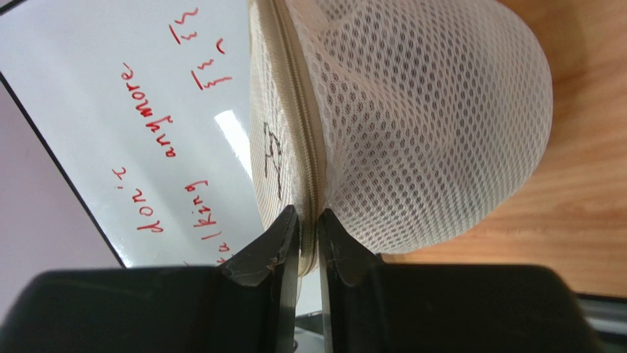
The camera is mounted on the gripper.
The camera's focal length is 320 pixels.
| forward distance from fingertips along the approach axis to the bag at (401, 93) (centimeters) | 2.7 |
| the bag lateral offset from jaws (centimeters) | right: 3.9 |
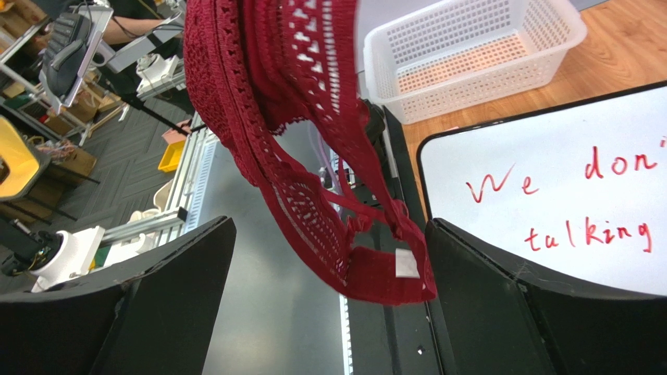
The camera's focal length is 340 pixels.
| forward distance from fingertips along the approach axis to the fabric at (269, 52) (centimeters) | 3.2 |
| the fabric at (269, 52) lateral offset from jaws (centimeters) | left: 2.1 |
